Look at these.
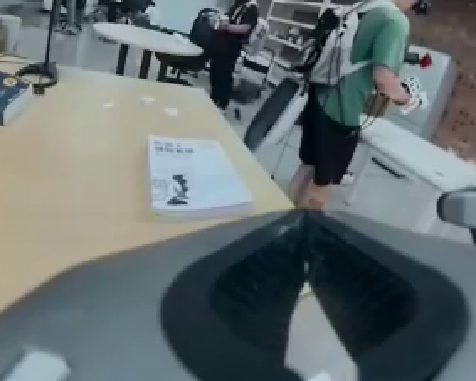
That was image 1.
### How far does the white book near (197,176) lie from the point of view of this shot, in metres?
Approximately 0.557 m.

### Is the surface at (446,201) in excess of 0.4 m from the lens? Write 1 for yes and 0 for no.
0

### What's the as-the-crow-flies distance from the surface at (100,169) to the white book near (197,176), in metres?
Approximately 0.197 m.

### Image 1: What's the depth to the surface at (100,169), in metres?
Approximately 0.517 m.

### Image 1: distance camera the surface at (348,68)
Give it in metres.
Approximately 0.907 m.

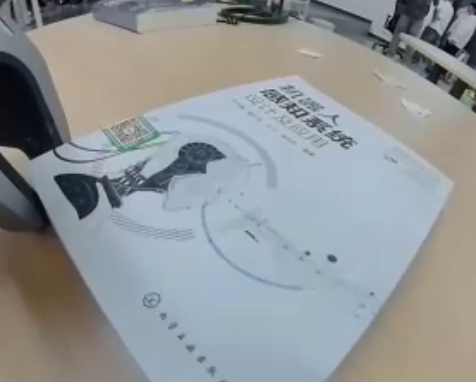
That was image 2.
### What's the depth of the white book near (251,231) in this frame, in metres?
Approximately 0.138 m.

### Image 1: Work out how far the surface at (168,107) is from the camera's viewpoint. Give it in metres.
Approximately 0.850 m.

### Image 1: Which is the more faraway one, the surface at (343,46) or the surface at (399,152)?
The surface at (399,152).

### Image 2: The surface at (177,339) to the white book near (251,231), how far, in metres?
Approximately 0.068 m.

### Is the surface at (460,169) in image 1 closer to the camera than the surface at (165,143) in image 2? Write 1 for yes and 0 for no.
0

